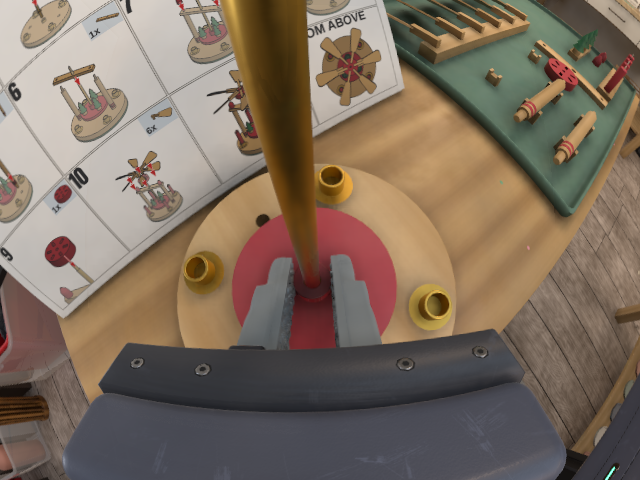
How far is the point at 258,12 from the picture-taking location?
20 millimetres

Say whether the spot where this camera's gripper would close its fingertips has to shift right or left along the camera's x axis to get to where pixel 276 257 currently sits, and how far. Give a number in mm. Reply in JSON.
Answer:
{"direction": "left", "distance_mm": 21}

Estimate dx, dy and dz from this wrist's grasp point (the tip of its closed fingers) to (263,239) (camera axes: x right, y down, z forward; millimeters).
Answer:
(-30, -18, 14)

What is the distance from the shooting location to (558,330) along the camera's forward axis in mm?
982

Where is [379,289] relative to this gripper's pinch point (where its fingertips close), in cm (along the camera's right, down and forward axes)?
(3.8, 1.0, 0.3)

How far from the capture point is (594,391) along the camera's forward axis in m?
0.866

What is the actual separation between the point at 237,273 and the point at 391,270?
90 mm

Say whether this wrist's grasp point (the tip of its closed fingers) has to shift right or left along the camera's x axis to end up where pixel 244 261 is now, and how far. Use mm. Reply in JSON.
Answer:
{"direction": "left", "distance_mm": 41}

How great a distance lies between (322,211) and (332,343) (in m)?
0.078

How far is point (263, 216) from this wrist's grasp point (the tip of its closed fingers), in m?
0.077

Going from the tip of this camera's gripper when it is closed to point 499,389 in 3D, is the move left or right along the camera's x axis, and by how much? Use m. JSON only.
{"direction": "right", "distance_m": 0.045}

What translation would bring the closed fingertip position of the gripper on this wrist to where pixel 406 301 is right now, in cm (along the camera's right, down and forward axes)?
(6.3, 2.4, 3.1)

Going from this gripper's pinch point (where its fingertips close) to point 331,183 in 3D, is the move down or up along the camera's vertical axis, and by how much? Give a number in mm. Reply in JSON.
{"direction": "up", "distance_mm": 60}

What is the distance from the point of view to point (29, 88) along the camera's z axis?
4.58 inches

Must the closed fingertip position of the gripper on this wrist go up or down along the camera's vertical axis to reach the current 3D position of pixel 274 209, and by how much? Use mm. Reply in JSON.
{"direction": "up", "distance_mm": 40}

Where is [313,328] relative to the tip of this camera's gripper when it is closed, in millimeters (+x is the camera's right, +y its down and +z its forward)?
(1, 31, -2)

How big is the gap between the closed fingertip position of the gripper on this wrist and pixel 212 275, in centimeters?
7.7

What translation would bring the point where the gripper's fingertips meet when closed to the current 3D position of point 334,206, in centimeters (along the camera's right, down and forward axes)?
(1.5, -4.2, 5.4)

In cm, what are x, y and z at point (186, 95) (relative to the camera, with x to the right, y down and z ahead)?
(-9.8, -10.6, 18.7)

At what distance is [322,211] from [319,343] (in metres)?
0.078
